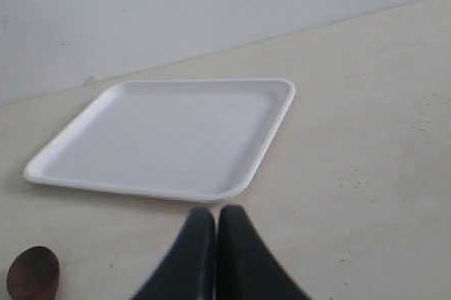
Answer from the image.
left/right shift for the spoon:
0.14 m left
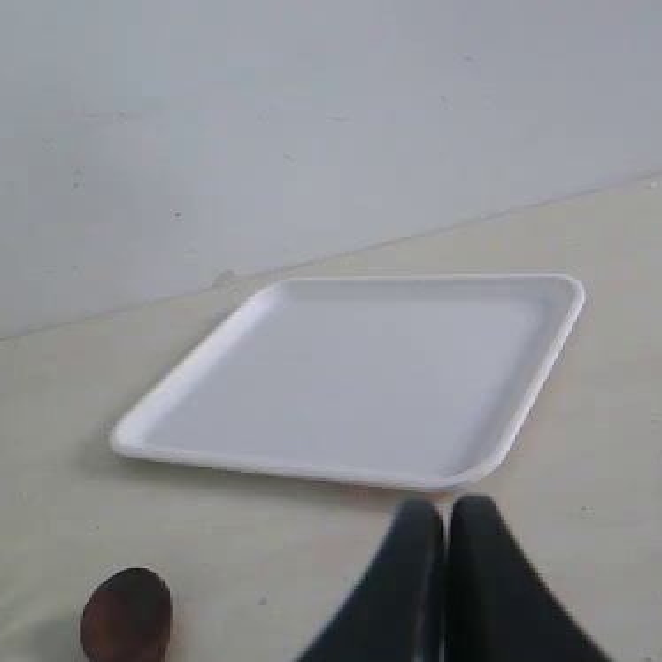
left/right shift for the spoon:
0.14 m left
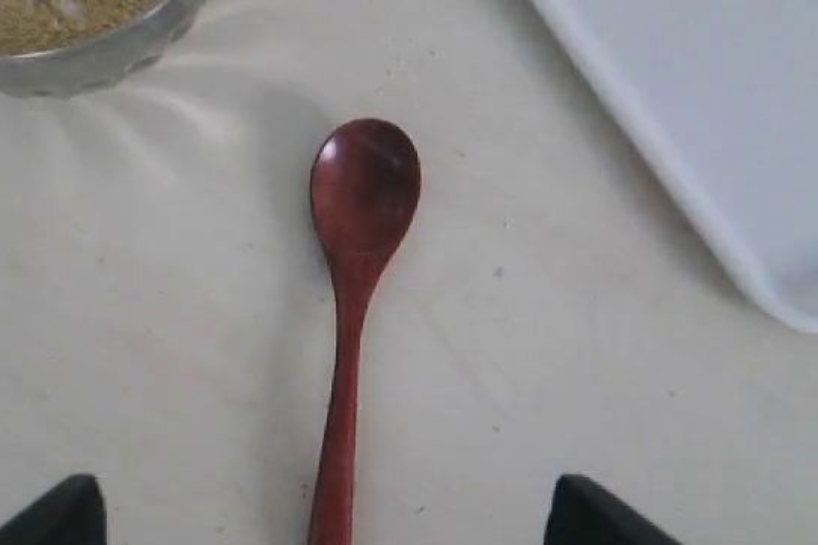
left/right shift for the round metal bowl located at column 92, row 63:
0.08 m left
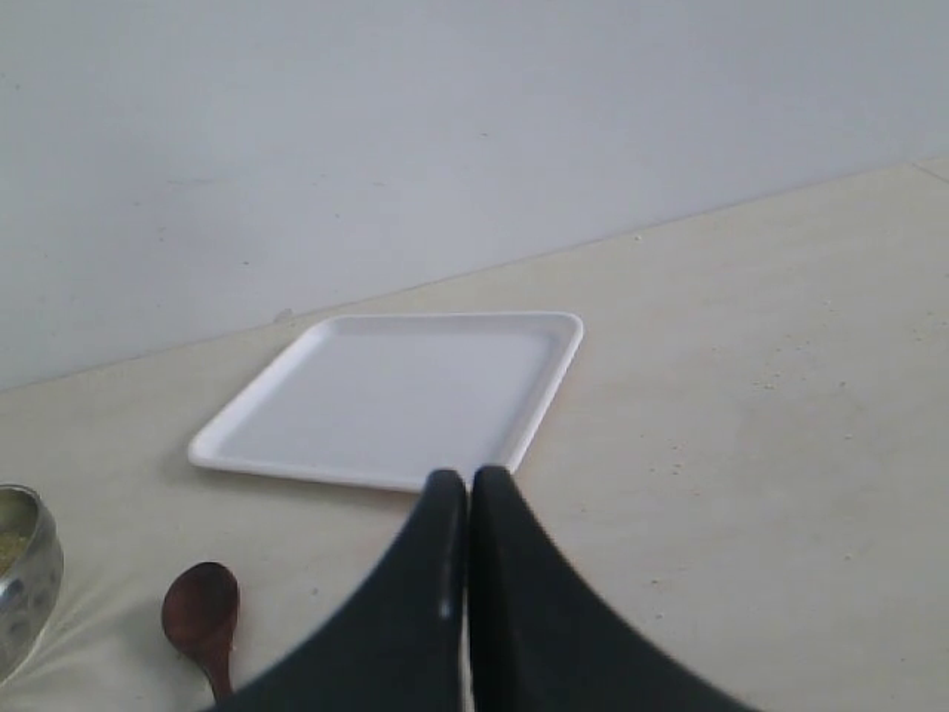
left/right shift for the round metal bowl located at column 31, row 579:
0.23 m left
